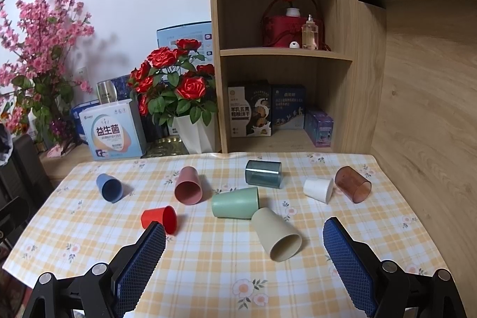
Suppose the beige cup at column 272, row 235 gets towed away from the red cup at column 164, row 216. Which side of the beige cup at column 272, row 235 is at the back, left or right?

left

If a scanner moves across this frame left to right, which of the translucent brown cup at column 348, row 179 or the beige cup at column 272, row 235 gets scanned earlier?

the beige cup

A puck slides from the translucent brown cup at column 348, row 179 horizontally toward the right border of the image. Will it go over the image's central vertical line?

no

